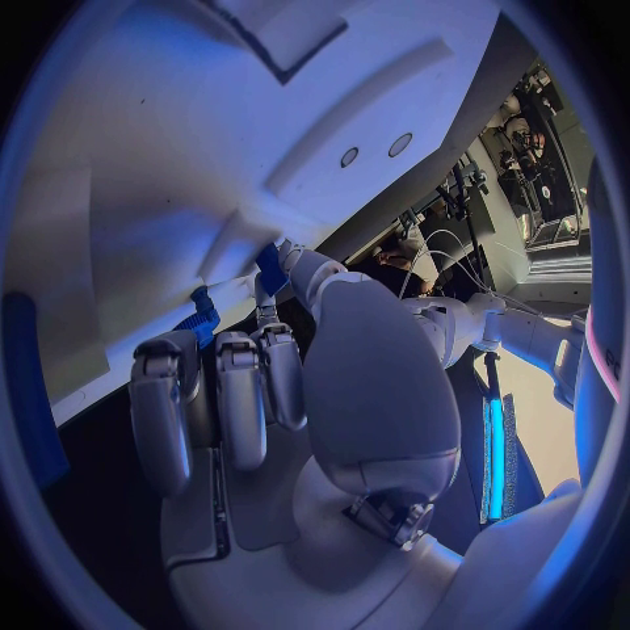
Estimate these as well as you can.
The range from the camera to the point at (x=156, y=314) is 4.0 in.
The camera sees the point at (x=276, y=171) at a depth of 3.0 in.
Relative to the camera, the point at (x=177, y=253) sits at a depth of 3.0 in.
